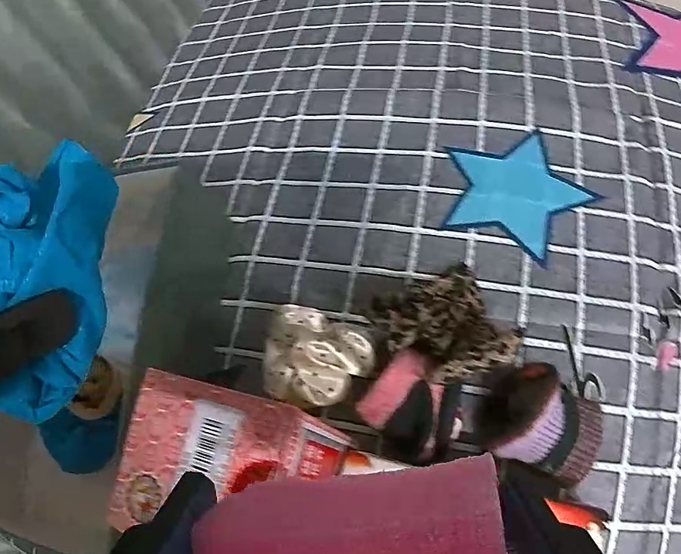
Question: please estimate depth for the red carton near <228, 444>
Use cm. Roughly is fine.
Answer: About 18 centimetres from the camera.

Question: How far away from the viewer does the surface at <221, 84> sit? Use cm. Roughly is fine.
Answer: I'd say 50 centimetres.

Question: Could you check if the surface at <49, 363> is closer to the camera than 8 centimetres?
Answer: no

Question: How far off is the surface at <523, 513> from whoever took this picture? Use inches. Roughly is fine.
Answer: It's roughly 3 inches from the lens.

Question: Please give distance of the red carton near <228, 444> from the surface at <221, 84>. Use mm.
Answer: Best guess: 442 millimetres.

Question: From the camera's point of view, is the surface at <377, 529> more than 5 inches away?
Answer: no

